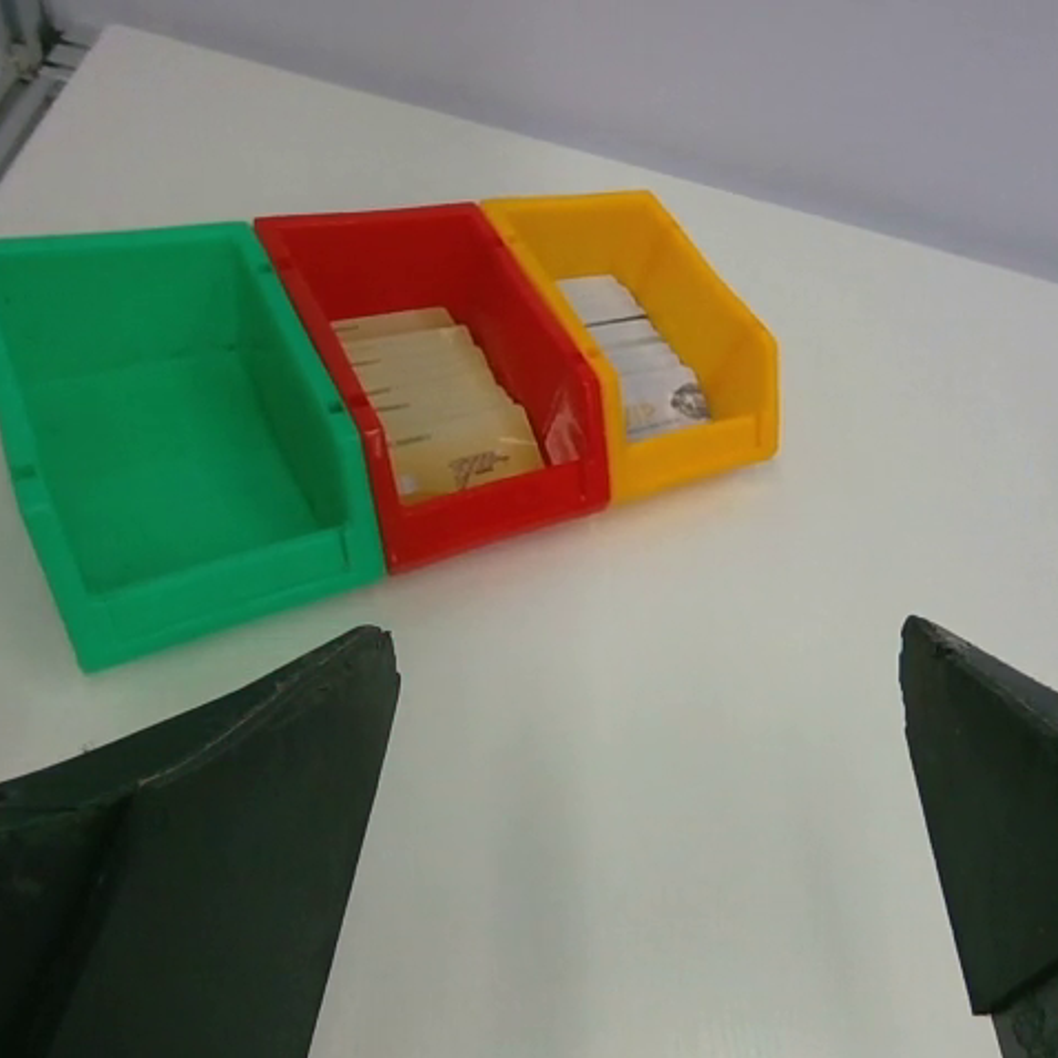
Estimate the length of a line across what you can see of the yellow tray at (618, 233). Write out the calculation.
Real size ≈ 18.4 cm
Edges: (594, 195), (716, 473)
Apparent size = sqrt((716 - 594)^2 + (473 - 195)^2) = 304 px
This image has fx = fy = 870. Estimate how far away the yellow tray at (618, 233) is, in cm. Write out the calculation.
Depth = focal length * real size / apparent size = 870 * 18.4 / 304 = 52.7 cm
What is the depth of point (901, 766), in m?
0.44
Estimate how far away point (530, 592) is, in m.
0.43
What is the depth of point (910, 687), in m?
0.14
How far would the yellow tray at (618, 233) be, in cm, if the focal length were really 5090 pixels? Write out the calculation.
Depth = focal length * real size / apparent size = 5090 * 18.4 / 304 = 308.1 cm
